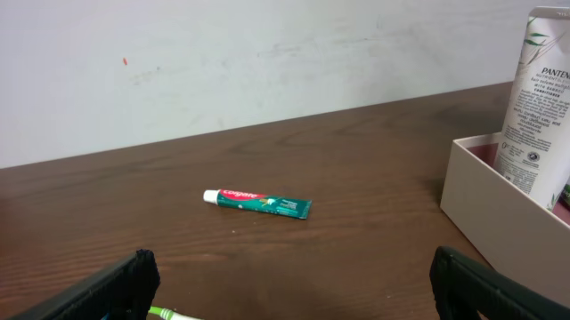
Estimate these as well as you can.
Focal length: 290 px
For alignment with the tube at 288,207, what lateral step should the arm take?
1 millimetre right.
How far ahead, along the approach direction, is the tube at 288,207 from the gripper fingers?
a. 1753 millimetres b. 452 millimetres c. 230 millimetres d. 890 millimetres
c
